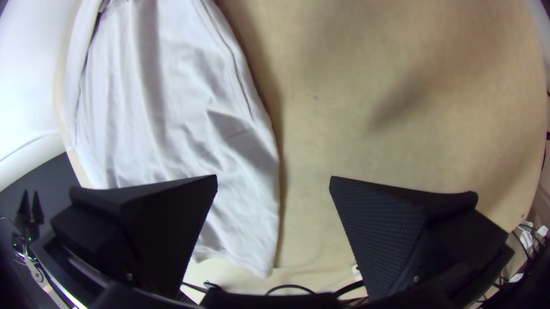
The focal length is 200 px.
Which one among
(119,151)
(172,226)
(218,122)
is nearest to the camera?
(172,226)

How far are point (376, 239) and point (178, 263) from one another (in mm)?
83

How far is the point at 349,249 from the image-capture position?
0.529 ft

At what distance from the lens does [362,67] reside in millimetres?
113

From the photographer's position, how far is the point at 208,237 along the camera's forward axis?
214 millimetres

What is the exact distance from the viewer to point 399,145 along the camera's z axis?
121mm

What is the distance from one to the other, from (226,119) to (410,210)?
0.461 feet

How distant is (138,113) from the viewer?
0.19 metres

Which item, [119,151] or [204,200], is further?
[119,151]

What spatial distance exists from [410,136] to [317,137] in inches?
2.76

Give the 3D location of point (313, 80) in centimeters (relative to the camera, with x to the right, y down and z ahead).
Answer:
(2.6, -3.3, 12.6)

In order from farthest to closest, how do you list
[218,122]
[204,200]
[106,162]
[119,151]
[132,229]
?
[106,162]
[119,151]
[218,122]
[204,200]
[132,229]

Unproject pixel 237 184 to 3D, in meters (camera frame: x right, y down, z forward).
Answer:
(-0.033, 0.049, 0.173)

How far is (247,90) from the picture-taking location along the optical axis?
5.60 inches

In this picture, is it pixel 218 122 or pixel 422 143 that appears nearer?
pixel 422 143

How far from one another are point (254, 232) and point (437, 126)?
0.20 metres

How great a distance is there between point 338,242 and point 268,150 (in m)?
0.12

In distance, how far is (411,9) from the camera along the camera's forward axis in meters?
0.09

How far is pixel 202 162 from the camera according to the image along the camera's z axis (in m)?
0.18

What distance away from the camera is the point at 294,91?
0.13 metres

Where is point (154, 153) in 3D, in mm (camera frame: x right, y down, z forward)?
(-140, 27, 201)

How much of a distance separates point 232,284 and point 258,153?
0.28m
